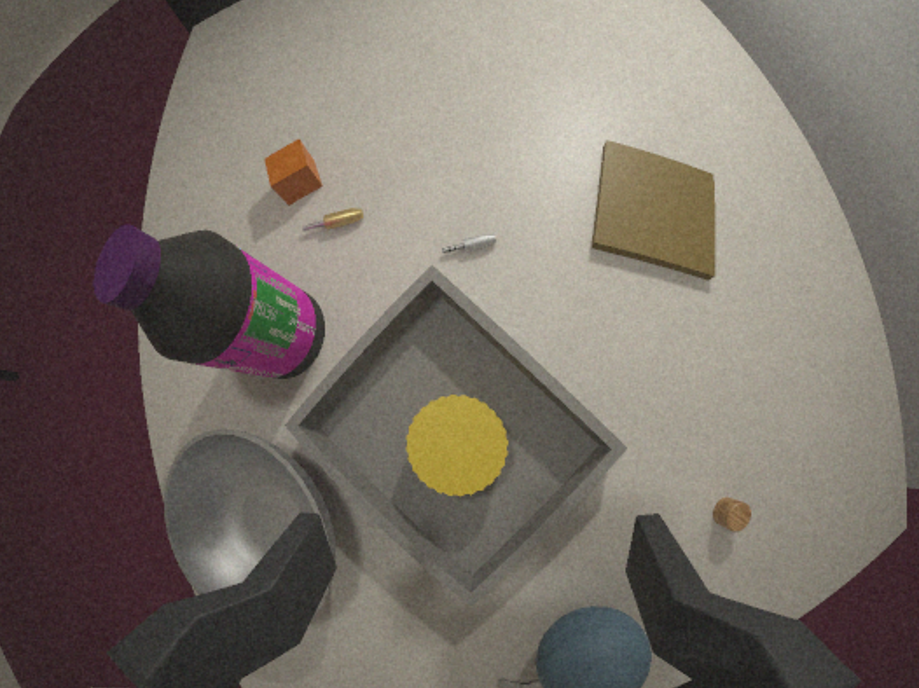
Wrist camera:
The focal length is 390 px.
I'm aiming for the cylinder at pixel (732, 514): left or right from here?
Easy: right.

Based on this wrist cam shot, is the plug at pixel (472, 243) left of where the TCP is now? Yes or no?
Yes

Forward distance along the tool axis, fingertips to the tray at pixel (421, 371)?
Roughly 142 millimeters.

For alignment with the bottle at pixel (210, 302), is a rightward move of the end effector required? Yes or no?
No

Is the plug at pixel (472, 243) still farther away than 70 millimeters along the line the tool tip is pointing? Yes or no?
Yes

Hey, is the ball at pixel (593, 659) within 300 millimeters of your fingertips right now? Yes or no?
Yes

